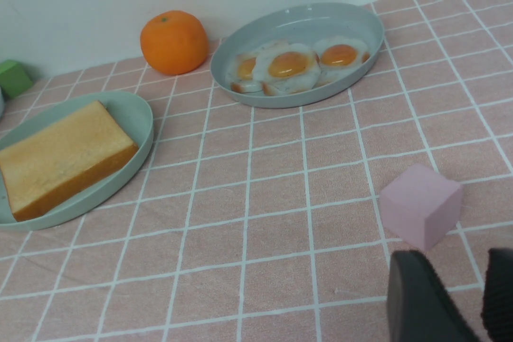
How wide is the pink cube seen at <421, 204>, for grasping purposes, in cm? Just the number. 5.1
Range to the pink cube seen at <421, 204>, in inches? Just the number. 10.1
